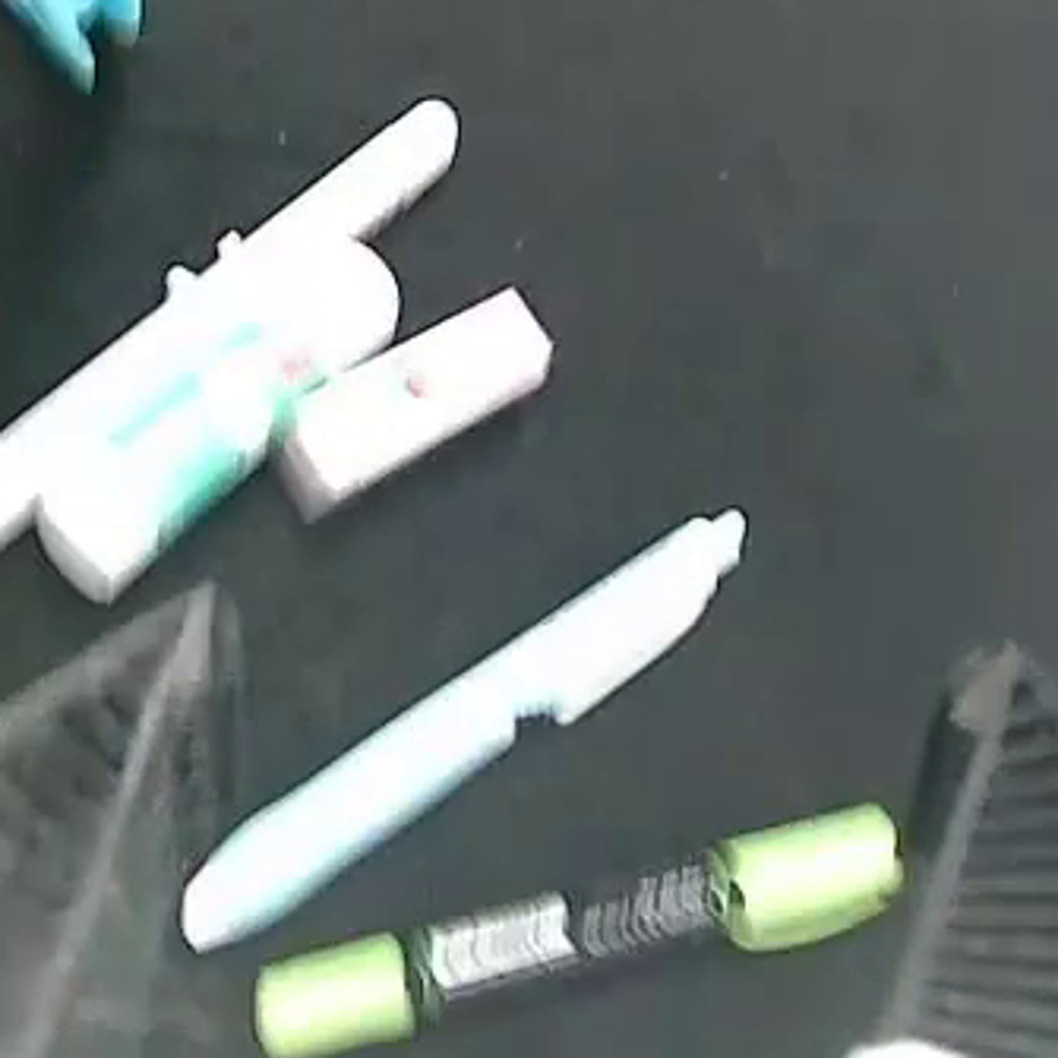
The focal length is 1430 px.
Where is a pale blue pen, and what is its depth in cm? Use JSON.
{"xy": [554, 674], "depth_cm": 28.5}
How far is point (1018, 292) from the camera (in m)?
0.360
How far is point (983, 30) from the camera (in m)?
0.387
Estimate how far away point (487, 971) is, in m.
0.268
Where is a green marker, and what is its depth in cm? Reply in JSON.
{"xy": [797, 882], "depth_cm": 28.8}
